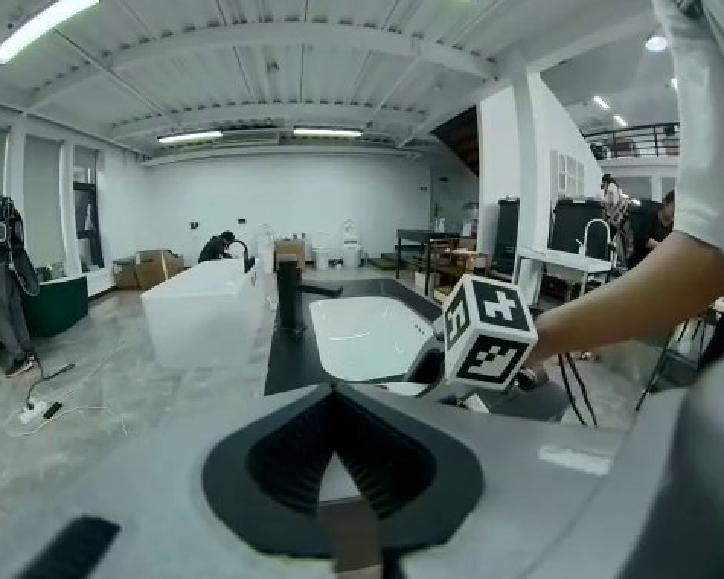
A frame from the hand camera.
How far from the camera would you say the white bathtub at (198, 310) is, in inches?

Maybe 53.2 in.

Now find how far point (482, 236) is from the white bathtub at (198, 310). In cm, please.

About 342.1 cm apart.

